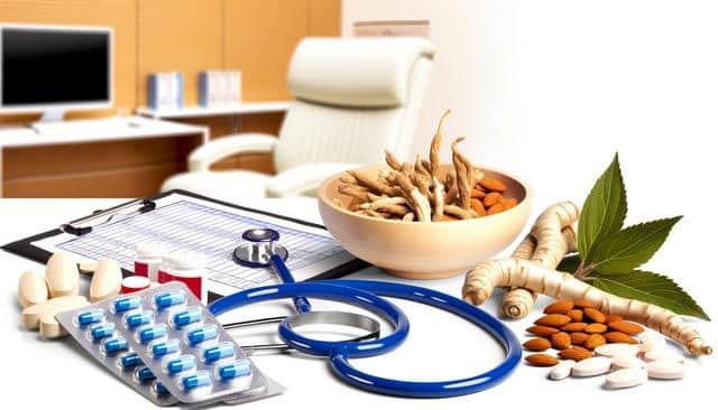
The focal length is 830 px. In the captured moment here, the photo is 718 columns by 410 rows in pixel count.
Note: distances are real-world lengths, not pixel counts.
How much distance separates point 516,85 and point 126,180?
2.19 metres

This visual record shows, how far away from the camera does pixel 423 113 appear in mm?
4660

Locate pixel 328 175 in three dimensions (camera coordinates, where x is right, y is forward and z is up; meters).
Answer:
(-0.10, 2.78, 0.10)

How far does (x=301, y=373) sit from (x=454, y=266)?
0.33m

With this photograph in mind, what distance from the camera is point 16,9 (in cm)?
409

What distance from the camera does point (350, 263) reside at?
118cm

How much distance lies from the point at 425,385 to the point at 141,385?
267mm

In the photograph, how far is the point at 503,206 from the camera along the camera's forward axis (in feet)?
3.67

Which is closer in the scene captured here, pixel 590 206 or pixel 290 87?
pixel 590 206

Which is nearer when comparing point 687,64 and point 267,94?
point 687,64

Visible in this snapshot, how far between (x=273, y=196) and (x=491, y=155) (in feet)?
6.36

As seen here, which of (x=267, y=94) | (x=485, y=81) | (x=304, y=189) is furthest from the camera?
(x=267, y=94)

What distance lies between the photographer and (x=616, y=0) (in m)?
3.71

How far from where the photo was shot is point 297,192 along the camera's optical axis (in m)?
2.69

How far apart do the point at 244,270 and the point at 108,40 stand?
11.2ft

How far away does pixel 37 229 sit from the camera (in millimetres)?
1349

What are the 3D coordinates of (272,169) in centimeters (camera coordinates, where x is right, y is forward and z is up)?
(-56, 534, 23)

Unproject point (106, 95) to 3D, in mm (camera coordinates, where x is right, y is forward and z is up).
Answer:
(-1293, 4266, 559)

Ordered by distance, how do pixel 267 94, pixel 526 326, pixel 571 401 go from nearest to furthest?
pixel 571 401
pixel 526 326
pixel 267 94

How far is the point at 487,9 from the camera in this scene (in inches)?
169

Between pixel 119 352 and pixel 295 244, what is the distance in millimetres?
469

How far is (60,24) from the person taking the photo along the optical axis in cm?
425

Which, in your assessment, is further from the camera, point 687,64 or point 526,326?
point 687,64
